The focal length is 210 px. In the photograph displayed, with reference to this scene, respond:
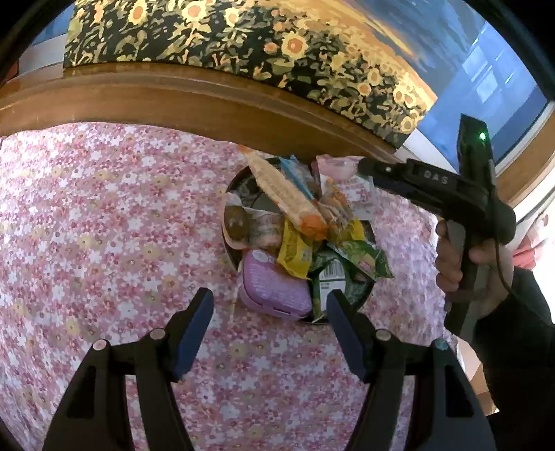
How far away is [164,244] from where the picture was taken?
0.150 meters

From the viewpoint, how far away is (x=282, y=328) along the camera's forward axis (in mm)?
154

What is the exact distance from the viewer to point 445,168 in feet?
1.241

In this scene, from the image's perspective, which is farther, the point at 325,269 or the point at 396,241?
the point at 396,241

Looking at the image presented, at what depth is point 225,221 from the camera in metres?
0.159

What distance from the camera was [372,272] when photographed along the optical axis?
0.176m

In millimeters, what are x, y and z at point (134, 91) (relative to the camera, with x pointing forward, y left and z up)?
(137, 128, 138)

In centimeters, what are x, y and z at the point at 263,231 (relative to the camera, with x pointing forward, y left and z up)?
(17.2, 0.4, 0.4)

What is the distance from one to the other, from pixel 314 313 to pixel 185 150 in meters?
0.187

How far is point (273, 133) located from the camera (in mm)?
204

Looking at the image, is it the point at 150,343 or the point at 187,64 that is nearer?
the point at 150,343

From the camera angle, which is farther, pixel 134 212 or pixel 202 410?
pixel 134 212

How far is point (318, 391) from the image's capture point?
136 millimetres

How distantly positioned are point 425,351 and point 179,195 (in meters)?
0.202

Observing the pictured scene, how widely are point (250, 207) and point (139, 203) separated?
10.0 cm

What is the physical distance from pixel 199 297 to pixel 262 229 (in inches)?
3.39

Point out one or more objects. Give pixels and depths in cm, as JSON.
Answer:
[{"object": "bowl", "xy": [230, 253], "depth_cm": 15.6}]

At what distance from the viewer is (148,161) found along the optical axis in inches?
6.69
